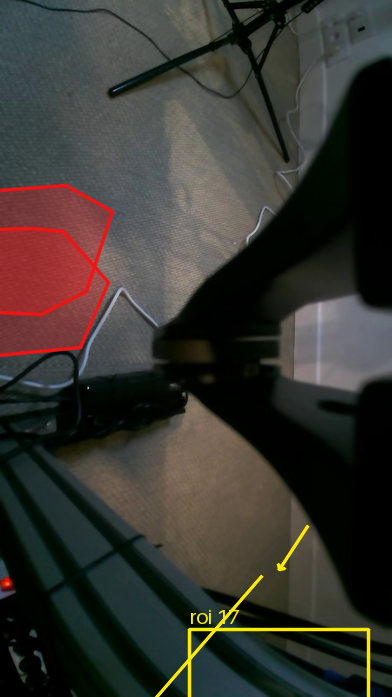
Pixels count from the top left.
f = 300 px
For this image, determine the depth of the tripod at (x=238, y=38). Roughly 818mm
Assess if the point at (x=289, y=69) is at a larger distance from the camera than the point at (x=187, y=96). Yes
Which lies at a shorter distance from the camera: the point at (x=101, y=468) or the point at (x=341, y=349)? The point at (x=101, y=468)
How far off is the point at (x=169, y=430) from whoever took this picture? Roughly 744mm
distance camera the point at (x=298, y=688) Roughly 106mm
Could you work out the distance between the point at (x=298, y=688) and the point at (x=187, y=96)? Roughly 1020mm
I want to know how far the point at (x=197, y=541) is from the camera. Roughly 810mm
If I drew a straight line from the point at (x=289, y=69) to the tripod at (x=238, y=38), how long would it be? Roughly 416mm
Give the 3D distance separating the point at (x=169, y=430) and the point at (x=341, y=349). Roughly 668mm
